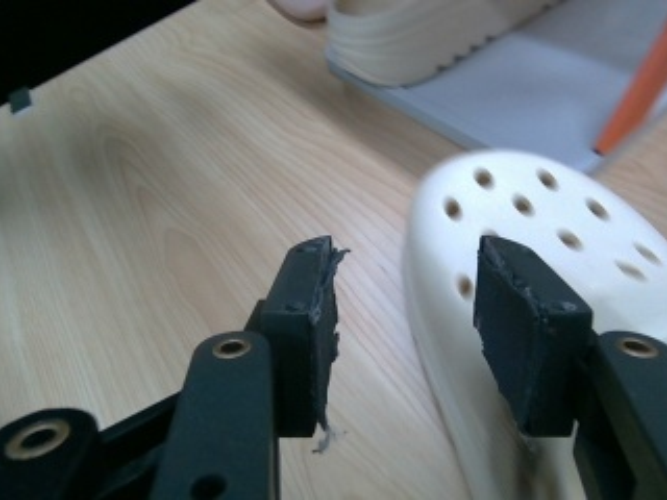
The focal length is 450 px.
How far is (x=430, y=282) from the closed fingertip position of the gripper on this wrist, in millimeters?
52

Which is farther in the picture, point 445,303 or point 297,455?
point 297,455

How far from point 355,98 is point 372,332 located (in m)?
0.195

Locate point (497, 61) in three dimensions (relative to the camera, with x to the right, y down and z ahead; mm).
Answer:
(115, -132, 308)

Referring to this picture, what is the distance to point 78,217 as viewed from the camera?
0.344 metres

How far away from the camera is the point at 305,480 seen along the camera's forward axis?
0.622ft

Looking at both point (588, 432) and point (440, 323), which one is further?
point (440, 323)

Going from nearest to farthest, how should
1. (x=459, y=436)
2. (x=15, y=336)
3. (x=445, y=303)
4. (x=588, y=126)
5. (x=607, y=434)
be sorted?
1. (x=607, y=434)
2. (x=445, y=303)
3. (x=459, y=436)
4. (x=588, y=126)
5. (x=15, y=336)

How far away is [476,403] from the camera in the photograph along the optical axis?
0.122 meters

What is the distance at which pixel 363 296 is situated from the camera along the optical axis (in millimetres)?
235

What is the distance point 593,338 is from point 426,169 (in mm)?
218

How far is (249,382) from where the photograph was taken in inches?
2.51

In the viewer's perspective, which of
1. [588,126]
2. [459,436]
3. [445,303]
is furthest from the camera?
[588,126]

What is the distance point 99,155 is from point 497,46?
1.067ft

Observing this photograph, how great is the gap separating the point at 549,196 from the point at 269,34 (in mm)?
361

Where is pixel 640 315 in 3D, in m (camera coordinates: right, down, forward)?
(0.083, 0.018, 0.115)

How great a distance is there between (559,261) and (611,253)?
2.1 cm

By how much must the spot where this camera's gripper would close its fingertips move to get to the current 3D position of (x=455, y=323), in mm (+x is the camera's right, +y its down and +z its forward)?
(20, 17, 28)

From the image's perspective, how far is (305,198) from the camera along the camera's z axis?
290mm

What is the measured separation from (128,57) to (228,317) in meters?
0.373

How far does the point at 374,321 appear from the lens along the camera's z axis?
0.737 feet

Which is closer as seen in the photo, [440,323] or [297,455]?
[440,323]

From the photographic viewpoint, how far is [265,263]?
0.877 feet

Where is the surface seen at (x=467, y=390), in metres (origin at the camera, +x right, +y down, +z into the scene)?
(0.038, 0.040, 0.126)

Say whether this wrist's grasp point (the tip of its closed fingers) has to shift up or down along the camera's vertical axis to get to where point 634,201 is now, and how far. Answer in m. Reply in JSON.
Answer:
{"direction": "up", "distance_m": 0.032}

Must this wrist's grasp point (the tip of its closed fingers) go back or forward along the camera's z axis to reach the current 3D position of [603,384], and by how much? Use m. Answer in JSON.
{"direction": "back", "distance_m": 0.047}

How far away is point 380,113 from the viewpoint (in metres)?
0.322
